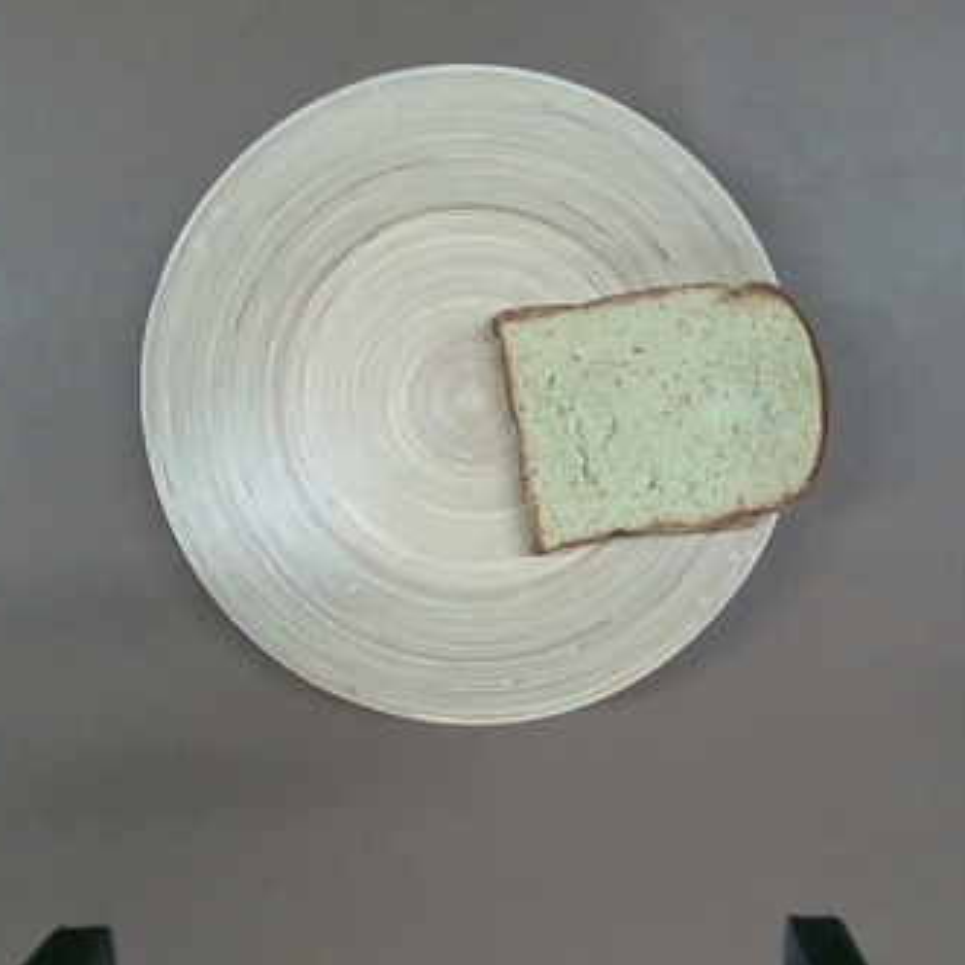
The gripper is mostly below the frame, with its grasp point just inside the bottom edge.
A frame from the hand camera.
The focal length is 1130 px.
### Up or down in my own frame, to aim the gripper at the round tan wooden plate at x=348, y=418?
up

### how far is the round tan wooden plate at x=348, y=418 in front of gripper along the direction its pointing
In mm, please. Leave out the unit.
394

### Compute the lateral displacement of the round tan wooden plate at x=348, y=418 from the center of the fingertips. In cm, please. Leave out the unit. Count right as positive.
-7.8

